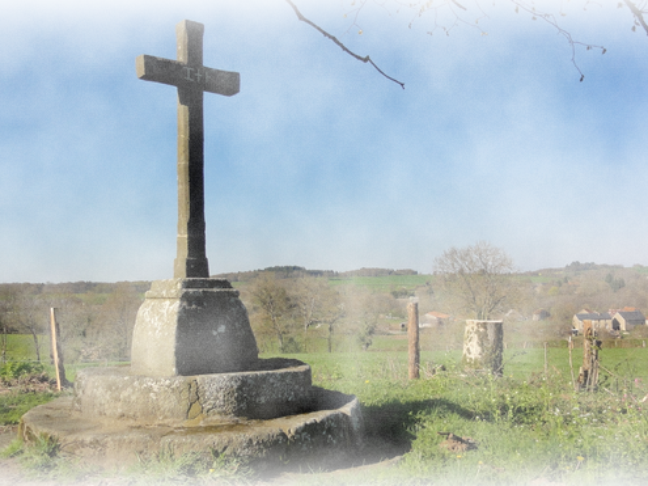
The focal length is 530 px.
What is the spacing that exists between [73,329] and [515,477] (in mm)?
12627

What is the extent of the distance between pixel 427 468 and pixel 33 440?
3568mm

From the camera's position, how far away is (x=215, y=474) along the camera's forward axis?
4053mm

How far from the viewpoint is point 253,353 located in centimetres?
551

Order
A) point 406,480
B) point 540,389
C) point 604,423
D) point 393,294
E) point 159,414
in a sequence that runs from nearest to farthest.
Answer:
point 406,480 → point 159,414 → point 604,423 → point 540,389 → point 393,294

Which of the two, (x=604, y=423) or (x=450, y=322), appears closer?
(x=604, y=423)

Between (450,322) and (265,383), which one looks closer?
(265,383)

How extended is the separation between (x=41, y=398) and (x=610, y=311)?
2202cm

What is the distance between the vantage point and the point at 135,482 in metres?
3.98

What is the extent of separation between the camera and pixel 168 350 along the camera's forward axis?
16.5 ft

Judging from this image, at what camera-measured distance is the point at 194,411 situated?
15.5 ft

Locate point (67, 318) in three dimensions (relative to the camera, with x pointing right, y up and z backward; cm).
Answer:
(-657, -196, -1396)

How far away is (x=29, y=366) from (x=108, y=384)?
7040 mm

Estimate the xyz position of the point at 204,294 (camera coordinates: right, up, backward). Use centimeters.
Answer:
(-117, -51, -527)

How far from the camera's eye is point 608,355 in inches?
843

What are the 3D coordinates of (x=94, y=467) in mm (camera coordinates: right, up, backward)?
(-1825, -1791, -4325)

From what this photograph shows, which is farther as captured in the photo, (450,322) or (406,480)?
(450,322)

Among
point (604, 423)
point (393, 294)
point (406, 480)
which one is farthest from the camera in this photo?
point (393, 294)

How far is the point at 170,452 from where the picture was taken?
13.9 feet

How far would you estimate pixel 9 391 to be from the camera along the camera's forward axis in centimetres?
911

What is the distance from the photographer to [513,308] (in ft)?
72.7

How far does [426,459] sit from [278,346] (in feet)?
51.6

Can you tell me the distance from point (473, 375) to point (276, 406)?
5.70m
